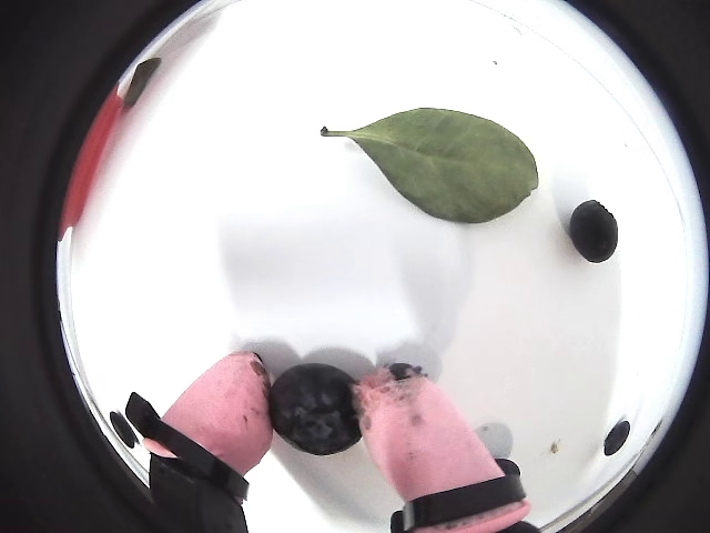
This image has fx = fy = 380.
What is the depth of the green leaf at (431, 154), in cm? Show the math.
Real size: about 3.2 cm
Edges: (402, 194), (463, 112)
Apparent size = sqrt((463 - 402)^2 + (194 - 112)^2) = 102 px
Distance = focal length * real size / apparent size = 380 * 3.2 / 102 = 11.9 cm
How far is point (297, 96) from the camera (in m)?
0.124
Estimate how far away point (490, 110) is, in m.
0.128
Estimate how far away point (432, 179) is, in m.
0.122
